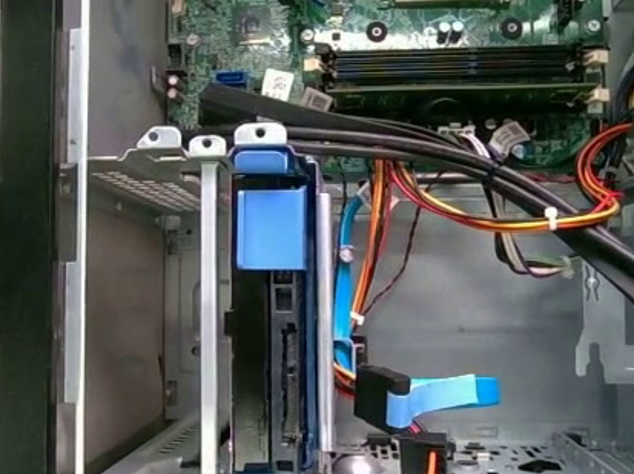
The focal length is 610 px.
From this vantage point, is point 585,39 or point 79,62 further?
point 585,39

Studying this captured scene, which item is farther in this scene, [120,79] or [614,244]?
[120,79]

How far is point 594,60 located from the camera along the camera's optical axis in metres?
0.319

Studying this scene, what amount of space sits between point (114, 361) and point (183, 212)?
11.3cm

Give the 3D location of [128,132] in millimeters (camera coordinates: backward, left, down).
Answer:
(-300, 93, -51)

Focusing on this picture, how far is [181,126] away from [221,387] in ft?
0.628

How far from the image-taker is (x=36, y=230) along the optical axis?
7.38 inches

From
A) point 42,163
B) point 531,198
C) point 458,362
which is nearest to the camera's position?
point 42,163

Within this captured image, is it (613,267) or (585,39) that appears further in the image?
(585,39)

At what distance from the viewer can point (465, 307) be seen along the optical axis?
1.137 feet

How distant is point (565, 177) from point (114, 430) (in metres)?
0.269

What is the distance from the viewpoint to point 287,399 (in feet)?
0.651

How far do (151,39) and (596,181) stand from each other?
0.243 metres

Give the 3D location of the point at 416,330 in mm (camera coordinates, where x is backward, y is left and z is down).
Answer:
(-347, -57, 54)

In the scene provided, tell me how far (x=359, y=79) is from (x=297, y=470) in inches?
8.62

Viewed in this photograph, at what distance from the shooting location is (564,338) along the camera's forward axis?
0.341 meters

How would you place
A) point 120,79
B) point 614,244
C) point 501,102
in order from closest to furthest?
point 614,244 < point 120,79 < point 501,102

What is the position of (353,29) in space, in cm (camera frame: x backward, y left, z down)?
(-34.9, -2.1, -11.7)

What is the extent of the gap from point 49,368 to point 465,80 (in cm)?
25.9

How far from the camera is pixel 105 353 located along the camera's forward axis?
260 mm

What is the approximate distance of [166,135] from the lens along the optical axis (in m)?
0.203

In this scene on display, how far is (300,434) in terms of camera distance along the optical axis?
200mm

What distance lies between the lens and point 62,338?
0.619 feet
